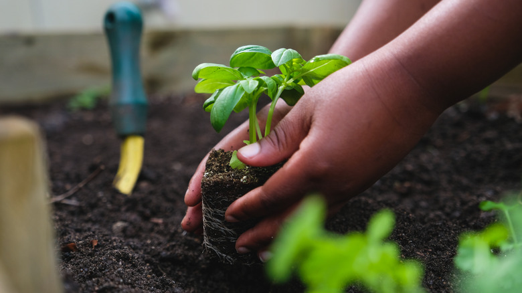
Where along the depth axis is the garden trowel, counting from the camera? -> 620 mm
the depth at the leafy plant in foreground located at (256, 83)? -> 365 mm
Quick check: how far is the garden trowel located at (126, 90) from the leafy plant in foreground located at (256, 83)? -> 293 mm
What's the depth to point (212, 235)? -> 409 mm
Tell me how far into the scene point (501, 31) sits, measured from the camera. -> 367 mm
What's the distance from my viewpoint to point (244, 231)? -> 399 mm
Point (501, 31) from point (212, 235), distance? -> 238 mm
